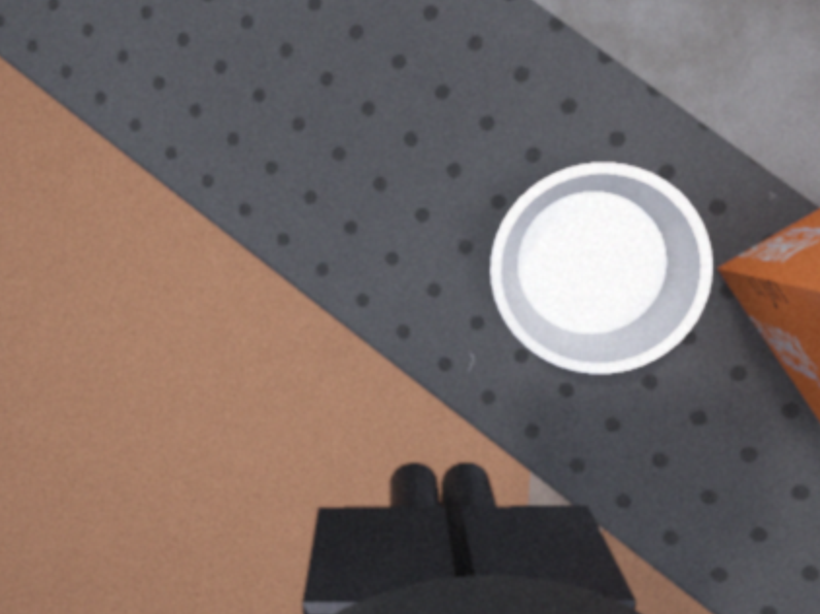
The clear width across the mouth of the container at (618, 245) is 44 mm.
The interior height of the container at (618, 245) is 29 mm.
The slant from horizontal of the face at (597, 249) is 0 deg.
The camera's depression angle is 76 deg.
